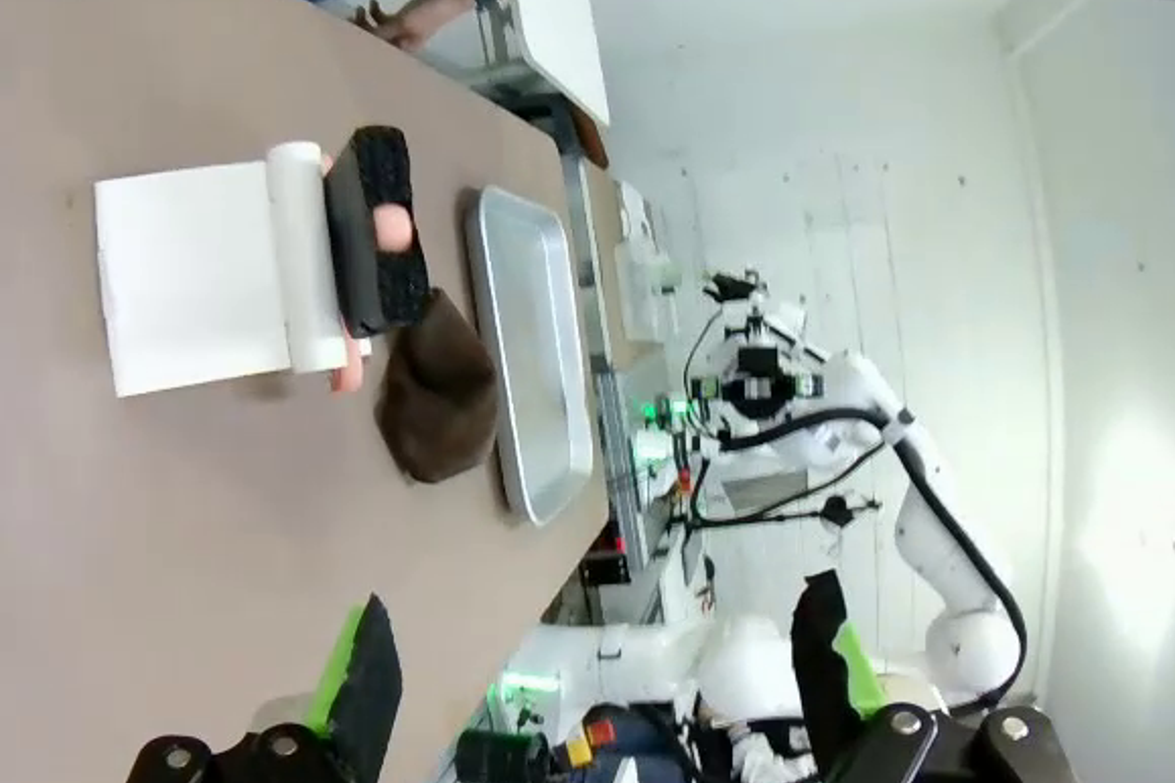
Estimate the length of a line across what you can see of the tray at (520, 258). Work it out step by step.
True span ≈ 36.0 cm
Edge pixels: (509, 194), (557, 511)
Apparent span = √((557 - 509)² + (511 - 194)²) = 321 px
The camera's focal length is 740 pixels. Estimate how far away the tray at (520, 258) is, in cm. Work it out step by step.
Distance = focal length × true span / apparent span = 740 × 36.0 / 321 = 83.0 cm
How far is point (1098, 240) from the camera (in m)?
2.486
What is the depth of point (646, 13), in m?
3.128
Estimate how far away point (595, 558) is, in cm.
216.5
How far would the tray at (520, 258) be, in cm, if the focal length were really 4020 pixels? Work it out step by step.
Distance = focal length × true span / apparent span = 4020 × 36.0 / 321 = 450.8 cm
